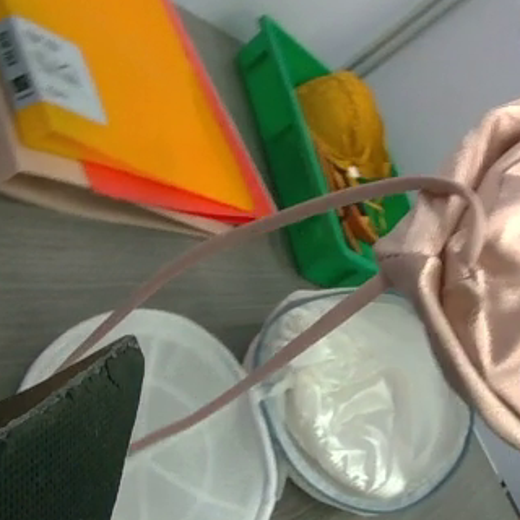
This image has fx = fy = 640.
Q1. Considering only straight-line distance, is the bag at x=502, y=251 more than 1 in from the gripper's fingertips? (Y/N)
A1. Y

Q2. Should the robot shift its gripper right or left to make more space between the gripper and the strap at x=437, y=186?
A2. left

